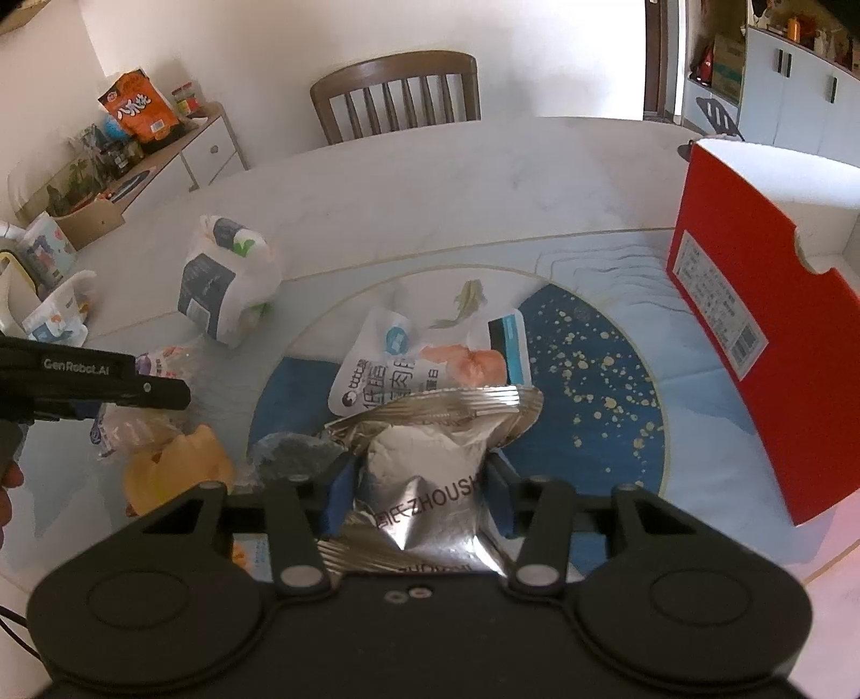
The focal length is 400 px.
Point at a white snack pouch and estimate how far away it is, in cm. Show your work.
Position in the image: (395, 360)
Opposite edges: (341, 365), (525, 334)
Size in pixels = √((525 - 341)² + (365 - 334)²) = 187 px
Physical size ≈ 10.7 cm
Depth = focal length · physical size / size in pixels = 400 · 10.7 / 187 = 22.9 cm
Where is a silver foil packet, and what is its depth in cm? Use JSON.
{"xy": [422, 445], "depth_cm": 13.5}
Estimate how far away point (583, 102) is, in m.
0.95
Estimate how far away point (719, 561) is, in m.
0.05
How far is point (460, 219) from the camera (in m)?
0.33
